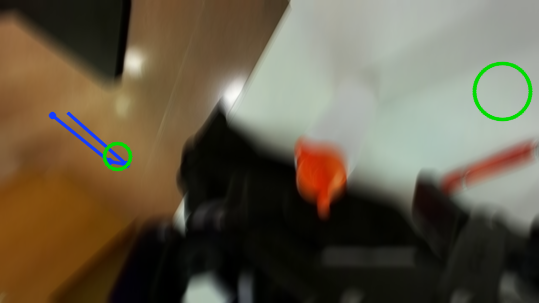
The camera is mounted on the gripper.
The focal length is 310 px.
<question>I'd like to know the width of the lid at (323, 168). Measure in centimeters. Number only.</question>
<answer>4</answer>
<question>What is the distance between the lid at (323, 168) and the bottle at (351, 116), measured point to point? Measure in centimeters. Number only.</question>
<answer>8</answer>
